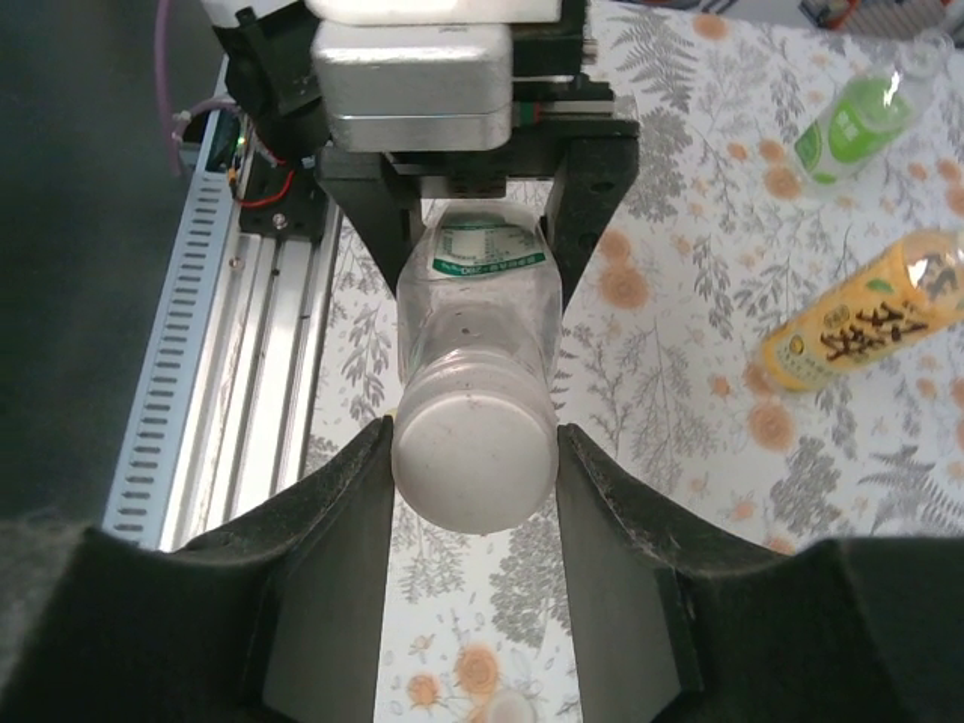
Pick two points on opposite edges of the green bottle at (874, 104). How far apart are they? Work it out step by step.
Actual size ≈ 6.5 cm
Opposite edges: (852, 78), (900, 134)
Size in the image = sqrt((900 - 852)^2 + (134 - 78)^2) = 74 px
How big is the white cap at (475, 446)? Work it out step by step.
Actual size ≈ 4.4 cm
Opposite edges: (475, 351), (475, 532)
Size in the image = 532 - 351 = 181 px
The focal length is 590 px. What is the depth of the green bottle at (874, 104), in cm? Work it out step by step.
Depth = focal length * actual size / size in the image = 590 * 6.5 / 74 = 51.8 cm
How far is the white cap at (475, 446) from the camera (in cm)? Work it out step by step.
Depth = focal length * actual size / size in the image = 590 * 4.4 / 181 = 14.3 cm
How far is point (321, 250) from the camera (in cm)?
51.1
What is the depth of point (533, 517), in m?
0.45
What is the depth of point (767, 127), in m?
0.62
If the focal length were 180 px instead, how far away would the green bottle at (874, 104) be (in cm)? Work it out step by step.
Depth = focal length * actual size / size in the image = 180 * 6.5 / 74 = 15.8 cm
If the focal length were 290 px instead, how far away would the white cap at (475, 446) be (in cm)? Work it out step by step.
Depth = focal length * actual size / size in the image = 290 * 4.4 / 181 = 7.0 cm
